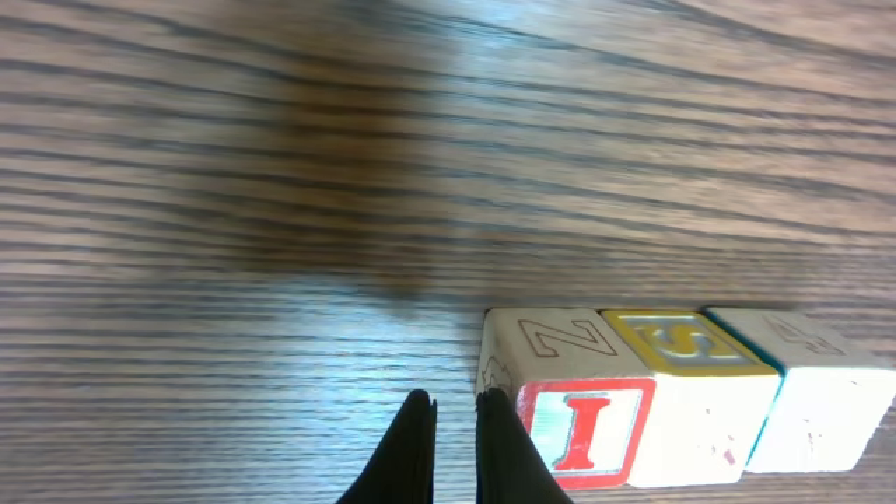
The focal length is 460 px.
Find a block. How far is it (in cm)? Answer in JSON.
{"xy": [837, 385], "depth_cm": 10.0}
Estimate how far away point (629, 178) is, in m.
0.108
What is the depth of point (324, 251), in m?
0.104
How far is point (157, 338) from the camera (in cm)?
10.6
